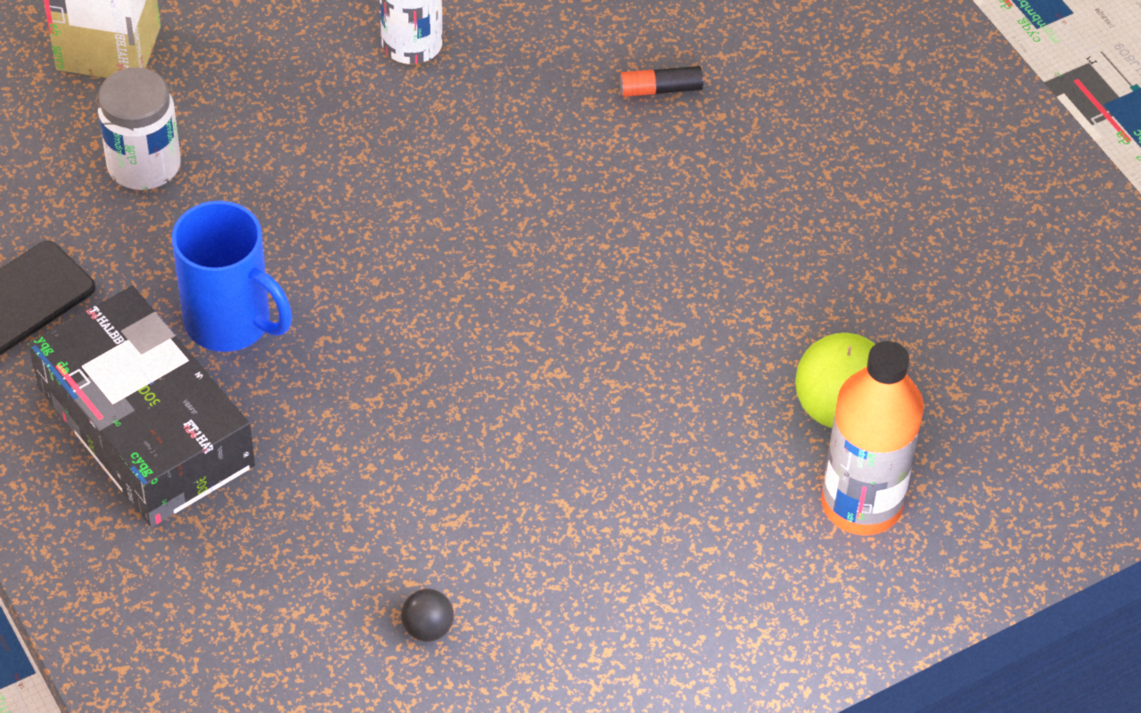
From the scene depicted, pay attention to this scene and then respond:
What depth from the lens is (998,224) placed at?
2.484m

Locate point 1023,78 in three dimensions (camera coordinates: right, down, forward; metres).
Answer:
(0.396, -0.242, 2.581)

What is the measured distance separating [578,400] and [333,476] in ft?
0.679

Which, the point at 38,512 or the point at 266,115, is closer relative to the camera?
the point at 38,512

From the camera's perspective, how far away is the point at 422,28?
2.536 meters

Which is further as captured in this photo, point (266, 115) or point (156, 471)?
point (266, 115)

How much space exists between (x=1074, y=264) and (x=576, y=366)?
430 millimetres

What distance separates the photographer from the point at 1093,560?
7.506 feet

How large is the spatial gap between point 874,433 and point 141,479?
0.554m

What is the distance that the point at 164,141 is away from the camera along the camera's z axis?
2443mm

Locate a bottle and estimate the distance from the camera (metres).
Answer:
(873, 443), 2.196 metres

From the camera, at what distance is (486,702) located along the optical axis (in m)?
2.201

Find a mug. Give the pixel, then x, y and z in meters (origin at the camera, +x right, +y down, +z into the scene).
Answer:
(225,277), at (-0.270, -0.062, 2.310)

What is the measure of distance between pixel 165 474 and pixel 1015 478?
66.5 centimetres

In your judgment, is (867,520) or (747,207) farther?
(747,207)

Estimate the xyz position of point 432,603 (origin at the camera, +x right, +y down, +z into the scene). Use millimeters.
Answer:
(-103, 185, 2205)

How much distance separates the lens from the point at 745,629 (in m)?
2.244

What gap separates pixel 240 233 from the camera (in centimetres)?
236.5

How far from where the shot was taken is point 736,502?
2.312m
